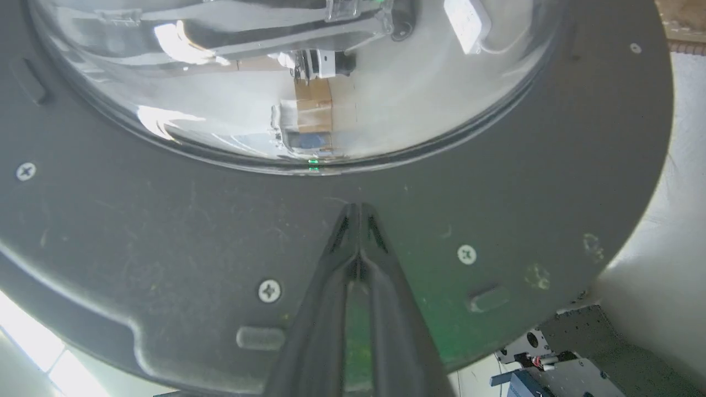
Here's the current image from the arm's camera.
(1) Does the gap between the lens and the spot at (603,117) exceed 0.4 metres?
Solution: No.
